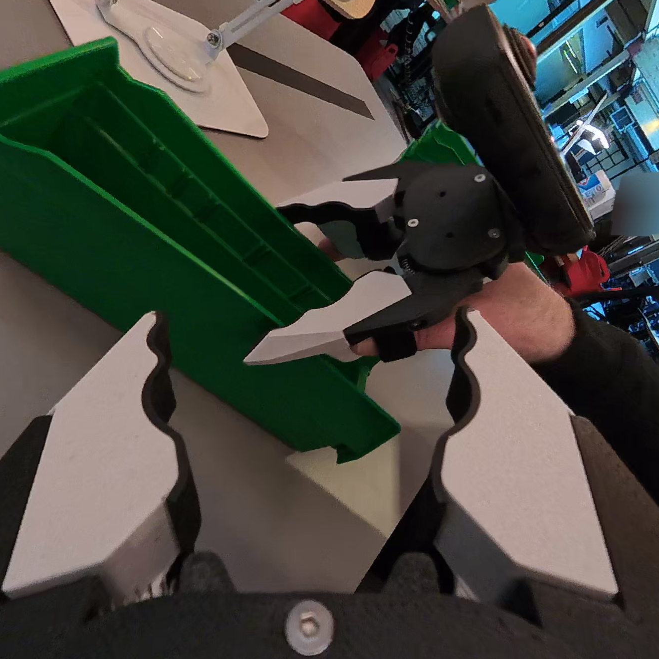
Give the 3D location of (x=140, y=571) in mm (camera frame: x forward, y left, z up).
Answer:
(62, 31, -40)

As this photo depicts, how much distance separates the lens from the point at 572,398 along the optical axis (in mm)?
291

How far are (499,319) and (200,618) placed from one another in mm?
226

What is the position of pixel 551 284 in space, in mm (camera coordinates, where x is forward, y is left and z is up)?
(2267, -1197, 230)

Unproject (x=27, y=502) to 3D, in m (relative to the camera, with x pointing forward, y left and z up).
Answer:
(0.064, 0.051, -0.029)

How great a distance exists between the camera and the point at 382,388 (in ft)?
1.530

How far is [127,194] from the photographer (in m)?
0.280

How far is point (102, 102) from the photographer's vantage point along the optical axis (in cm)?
24.4

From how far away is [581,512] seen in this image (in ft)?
0.220

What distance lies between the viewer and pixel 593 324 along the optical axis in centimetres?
28.0

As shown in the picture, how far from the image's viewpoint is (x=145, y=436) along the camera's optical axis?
7.8 centimetres

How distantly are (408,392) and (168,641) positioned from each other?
0.476 metres

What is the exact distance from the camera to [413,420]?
486mm

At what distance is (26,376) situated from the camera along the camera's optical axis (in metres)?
0.217
